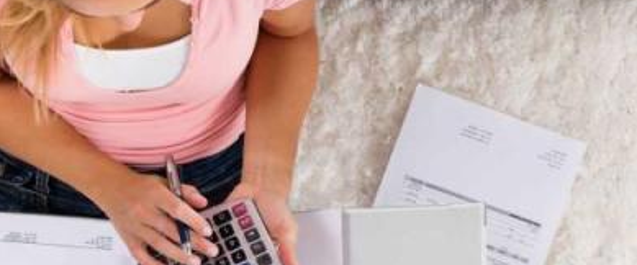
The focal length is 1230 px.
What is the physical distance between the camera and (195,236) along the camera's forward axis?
1221 mm

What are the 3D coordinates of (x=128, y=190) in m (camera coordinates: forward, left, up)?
(1.27, 0.20, -0.06)

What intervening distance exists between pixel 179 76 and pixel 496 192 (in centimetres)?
66

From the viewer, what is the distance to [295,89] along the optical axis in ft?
4.41

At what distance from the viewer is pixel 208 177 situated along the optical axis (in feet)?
4.76

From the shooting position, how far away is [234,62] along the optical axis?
4.10 feet

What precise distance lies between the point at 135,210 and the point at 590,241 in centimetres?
75

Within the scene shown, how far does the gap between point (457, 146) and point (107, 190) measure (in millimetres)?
626

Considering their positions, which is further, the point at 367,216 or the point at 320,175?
the point at 320,175

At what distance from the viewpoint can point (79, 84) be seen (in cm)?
121

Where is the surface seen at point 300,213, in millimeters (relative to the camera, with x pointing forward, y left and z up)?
(1317, 20, -86)

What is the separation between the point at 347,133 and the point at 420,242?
1.41 ft

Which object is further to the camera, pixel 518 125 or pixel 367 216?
pixel 518 125

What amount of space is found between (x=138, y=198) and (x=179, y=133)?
0.13 metres

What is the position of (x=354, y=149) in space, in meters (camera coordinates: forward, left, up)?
(1.74, -0.05, -0.02)

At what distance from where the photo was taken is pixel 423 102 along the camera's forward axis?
1.75m

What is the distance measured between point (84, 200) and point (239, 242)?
0.89ft

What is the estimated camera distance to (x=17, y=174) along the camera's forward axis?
4.69ft

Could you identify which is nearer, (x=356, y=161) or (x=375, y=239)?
(x=375, y=239)

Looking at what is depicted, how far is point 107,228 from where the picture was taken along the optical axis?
1300mm

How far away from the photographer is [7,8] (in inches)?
42.7
